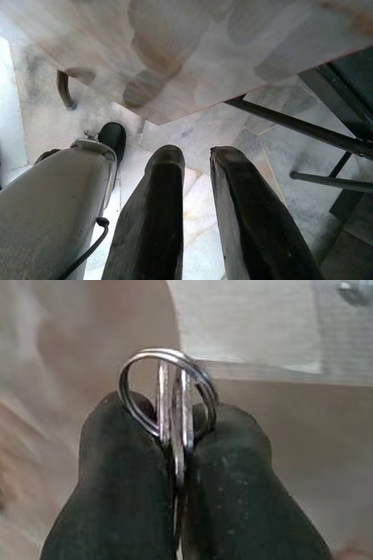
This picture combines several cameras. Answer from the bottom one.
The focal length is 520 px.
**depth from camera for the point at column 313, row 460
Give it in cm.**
Approximately 12.7 centimeters

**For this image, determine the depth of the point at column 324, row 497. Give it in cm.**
Approximately 13.2 centimeters

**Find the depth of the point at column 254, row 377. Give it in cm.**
Approximately 12.0 centimeters

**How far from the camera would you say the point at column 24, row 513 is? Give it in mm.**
Approximately 258 millimeters

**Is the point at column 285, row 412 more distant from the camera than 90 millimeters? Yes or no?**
Yes

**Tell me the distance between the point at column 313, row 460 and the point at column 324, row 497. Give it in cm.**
Approximately 1.2 centimeters

